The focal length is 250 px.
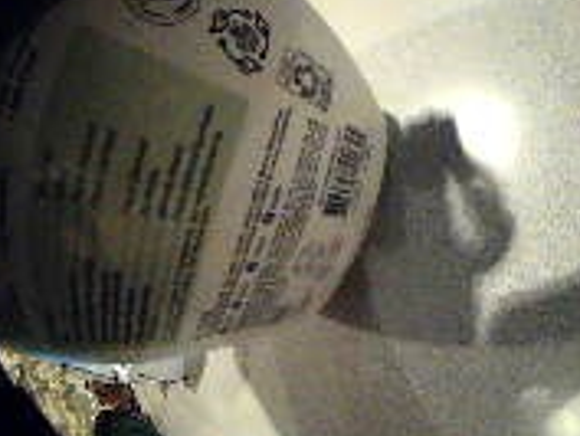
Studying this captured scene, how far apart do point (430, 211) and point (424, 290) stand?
28 mm

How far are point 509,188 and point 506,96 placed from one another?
3.1 cm

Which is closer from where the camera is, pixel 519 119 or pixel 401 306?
pixel 519 119

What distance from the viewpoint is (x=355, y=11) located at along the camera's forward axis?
0.095 metres

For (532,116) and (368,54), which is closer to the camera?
(532,116)

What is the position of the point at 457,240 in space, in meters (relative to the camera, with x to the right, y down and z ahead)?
(0.053, 0.010, 0.069)

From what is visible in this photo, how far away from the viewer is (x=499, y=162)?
5.9 cm

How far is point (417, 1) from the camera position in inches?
2.82

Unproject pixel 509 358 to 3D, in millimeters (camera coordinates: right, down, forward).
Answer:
(66, 50, 55)

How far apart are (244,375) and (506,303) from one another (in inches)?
5.96

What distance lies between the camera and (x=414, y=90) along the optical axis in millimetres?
77

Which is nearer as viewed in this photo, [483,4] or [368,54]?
[483,4]

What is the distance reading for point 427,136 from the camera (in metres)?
0.075

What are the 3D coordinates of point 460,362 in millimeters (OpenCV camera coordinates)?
(54, 52, 66)

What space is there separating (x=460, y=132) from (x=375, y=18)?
0.238ft

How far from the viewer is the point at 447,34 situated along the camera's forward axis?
6.5cm

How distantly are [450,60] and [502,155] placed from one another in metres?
0.041

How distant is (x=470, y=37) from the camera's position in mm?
59

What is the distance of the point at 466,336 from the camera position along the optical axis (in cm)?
6.6

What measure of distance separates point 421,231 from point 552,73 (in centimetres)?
7.3

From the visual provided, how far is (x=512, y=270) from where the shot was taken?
57mm
